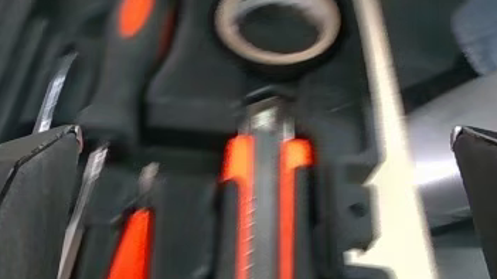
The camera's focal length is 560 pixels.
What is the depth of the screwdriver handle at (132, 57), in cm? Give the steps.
Physical size ≈ 2.2 cm
Edges: (104, 49), (156, 65)
Apparent size = √((156 − 104)² + (65 − 49)²) = 54 px
Depth = focal length × physical size ÷ apparent size = 560 × 2.2 ÷ 54 = 22.8 cm
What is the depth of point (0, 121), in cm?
20.1
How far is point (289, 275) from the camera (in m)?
0.169
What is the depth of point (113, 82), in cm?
20.9
